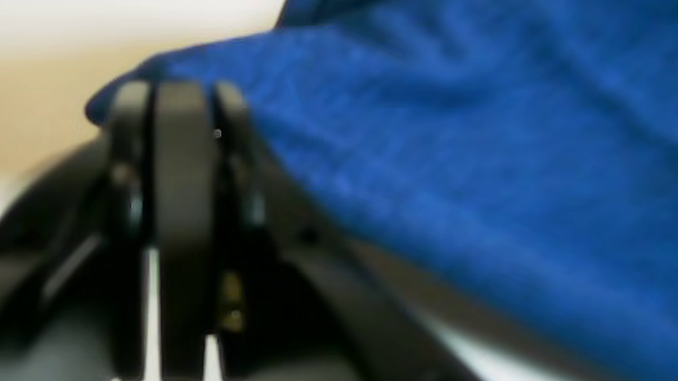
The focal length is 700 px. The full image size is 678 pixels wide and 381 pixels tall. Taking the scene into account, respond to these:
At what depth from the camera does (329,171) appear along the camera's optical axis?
194 mm

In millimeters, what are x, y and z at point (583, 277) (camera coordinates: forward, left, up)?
(219, -66, -24)

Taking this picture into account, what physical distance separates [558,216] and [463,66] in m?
0.052

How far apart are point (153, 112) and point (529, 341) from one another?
0.475 ft

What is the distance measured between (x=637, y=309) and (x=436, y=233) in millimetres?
62

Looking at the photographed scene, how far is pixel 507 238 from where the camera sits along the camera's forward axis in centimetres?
21.4

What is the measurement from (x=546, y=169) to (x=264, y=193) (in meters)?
0.146

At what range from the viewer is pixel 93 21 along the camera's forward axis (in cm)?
19.2

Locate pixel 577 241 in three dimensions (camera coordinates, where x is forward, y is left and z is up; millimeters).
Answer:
(222, -65, -14)

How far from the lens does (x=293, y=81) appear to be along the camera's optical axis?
18.9 cm

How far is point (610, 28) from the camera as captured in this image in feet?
0.754

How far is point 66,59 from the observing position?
0.189 m

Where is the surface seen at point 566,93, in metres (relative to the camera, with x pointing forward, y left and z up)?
(0.224, -0.064, 0.029)

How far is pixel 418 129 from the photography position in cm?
20.9

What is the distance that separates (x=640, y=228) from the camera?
0.228 meters

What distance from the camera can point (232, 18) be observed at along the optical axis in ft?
0.660
